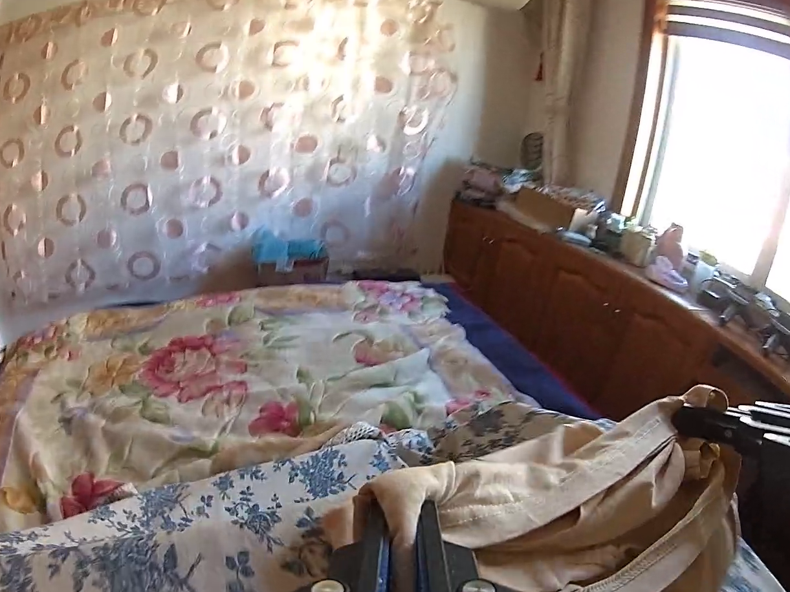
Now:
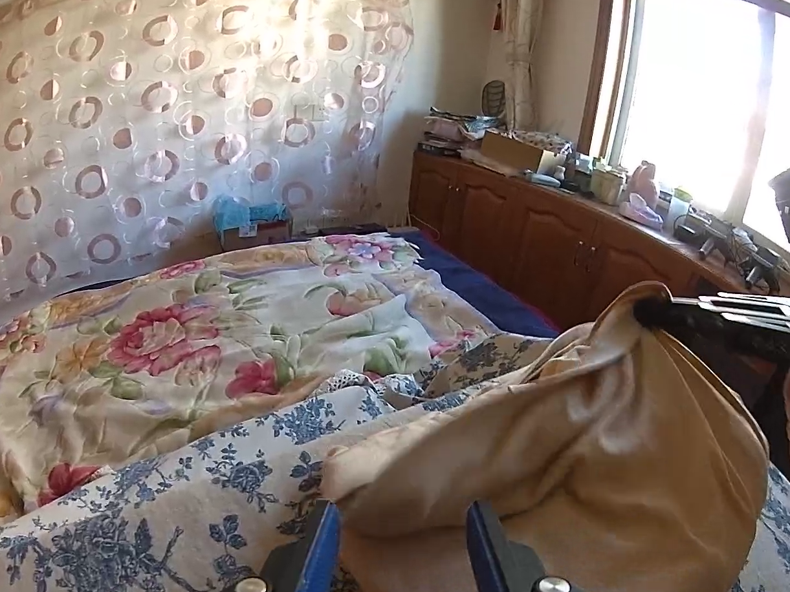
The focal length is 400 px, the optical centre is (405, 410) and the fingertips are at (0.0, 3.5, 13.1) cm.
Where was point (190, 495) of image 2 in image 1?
[211, 530]
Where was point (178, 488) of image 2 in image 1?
[200, 524]
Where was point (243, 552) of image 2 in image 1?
[251, 580]
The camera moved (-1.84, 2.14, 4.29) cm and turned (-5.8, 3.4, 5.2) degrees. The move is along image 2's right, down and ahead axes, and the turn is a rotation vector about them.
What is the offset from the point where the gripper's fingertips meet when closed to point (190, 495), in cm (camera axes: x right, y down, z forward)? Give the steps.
In image 1: (211, 530)
Lens distortion: too large to triangulate
Depth by eye ~ 18.1 cm
Right of the camera ~ -11.1 cm
Down from the camera ~ 4.4 cm
Offset = (right, down, depth) - fingertips = (-11.1, 4.4, 18.1) - (0.0, 3.5, 13.1) = (-11.1, 0.9, 5.0) cm
Between the fingers? no
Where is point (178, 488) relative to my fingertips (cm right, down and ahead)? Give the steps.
In image 1: (200, 524)
Lens distortion: too large to triangulate
Depth by eye ~ 18.3 cm
Right of the camera ~ -12.0 cm
Down from the camera ~ 4.1 cm
Offset = (right, down, depth) - fingertips = (-12.0, 4.1, 18.3) - (0.0, 3.5, 13.1) = (-12.0, 0.6, 5.2) cm
Between the fingers? no
